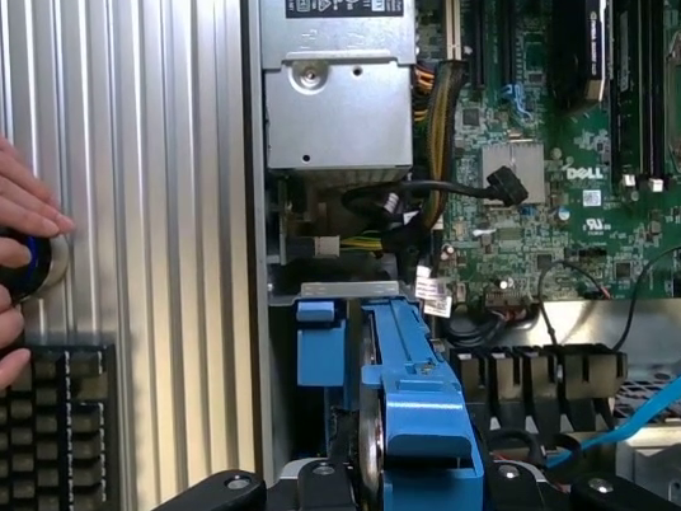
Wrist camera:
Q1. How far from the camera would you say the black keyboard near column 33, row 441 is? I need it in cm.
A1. 36.7 centimetres, roughly.

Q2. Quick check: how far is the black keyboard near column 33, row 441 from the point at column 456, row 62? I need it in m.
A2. Around 0.386 metres.

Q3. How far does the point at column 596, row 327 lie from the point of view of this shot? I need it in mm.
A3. The camera is 378 millimetres from the point at column 596, row 327.

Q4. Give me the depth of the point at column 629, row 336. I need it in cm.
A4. The point at column 629, row 336 sits about 37.3 centimetres away.

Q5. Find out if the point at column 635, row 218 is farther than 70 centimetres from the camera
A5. Nope

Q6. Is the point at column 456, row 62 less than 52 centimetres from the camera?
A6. Yep

